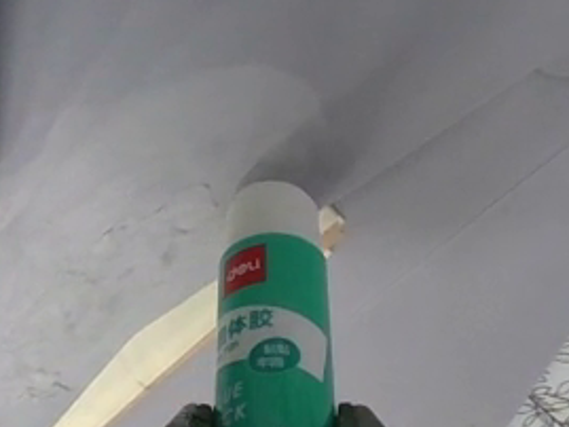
> Range to pixel column 267, row 53? A rough figure will do. Don't use digits.
seventeen centimetres
> Range to pixel column 479, row 233? A rough figure will do. Don't use digits.
eighteen centimetres
> Range to pixel column 81, row 366? A rough figure will do. Don't use digits.
nineteen centimetres
